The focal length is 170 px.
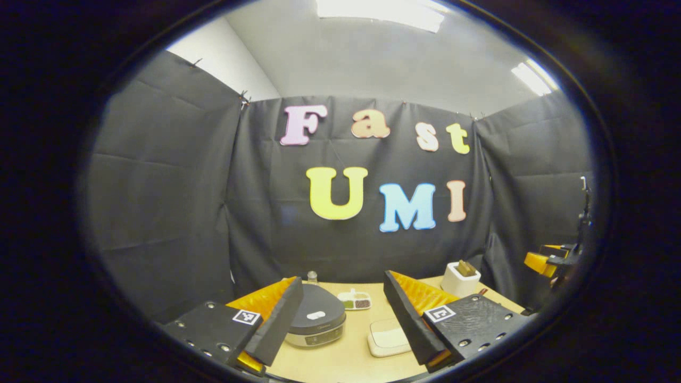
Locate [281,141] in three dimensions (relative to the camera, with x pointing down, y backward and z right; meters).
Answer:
(-0.433, -1.074, -0.422)

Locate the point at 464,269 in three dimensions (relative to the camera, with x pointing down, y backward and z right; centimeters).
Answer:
(44.0, -63.5, 64.4)

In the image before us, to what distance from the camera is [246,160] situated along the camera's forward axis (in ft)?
3.376

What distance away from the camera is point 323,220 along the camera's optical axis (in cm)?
101.8

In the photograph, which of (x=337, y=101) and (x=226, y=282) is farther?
(x=337, y=101)

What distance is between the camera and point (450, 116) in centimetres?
110.1

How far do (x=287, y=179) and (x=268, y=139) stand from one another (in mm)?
381

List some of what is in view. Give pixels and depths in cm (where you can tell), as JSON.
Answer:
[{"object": "white chopstick holder", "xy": [459, 279], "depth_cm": 58.4}, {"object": "divided dish", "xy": [355, 301], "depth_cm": 72.5}, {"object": "pale button", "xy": [316, 315]}]

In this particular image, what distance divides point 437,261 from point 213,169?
65.77 inches

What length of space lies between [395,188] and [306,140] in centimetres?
68.7

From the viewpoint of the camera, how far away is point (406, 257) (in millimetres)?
992

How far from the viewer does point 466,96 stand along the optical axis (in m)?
1.680

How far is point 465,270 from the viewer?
2.064ft

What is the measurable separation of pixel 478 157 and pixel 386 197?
3.081 feet

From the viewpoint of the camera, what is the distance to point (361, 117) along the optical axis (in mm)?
1092

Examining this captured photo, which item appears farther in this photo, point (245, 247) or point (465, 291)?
point (245, 247)

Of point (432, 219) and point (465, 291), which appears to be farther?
point (432, 219)

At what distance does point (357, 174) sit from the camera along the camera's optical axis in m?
1.044
